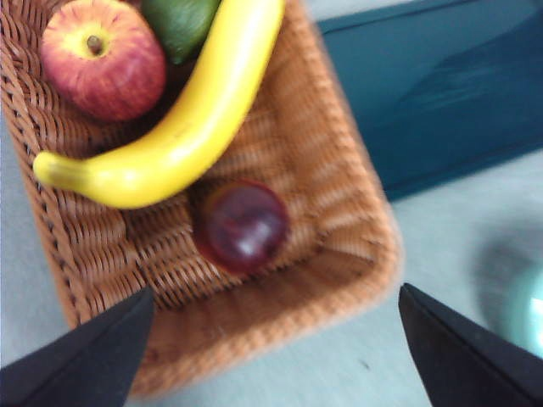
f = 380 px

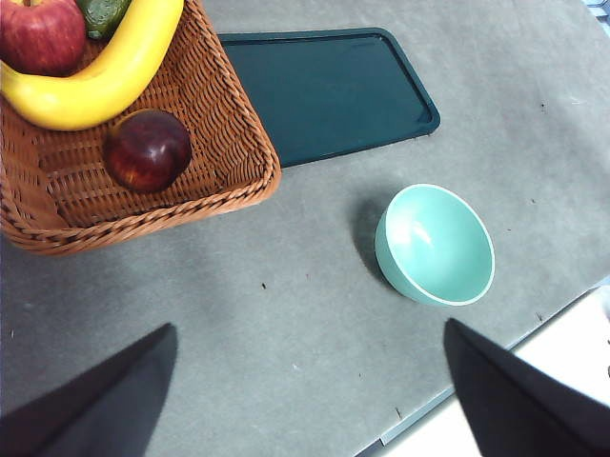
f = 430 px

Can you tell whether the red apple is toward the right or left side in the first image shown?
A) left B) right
A)
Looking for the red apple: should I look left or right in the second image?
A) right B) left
B)
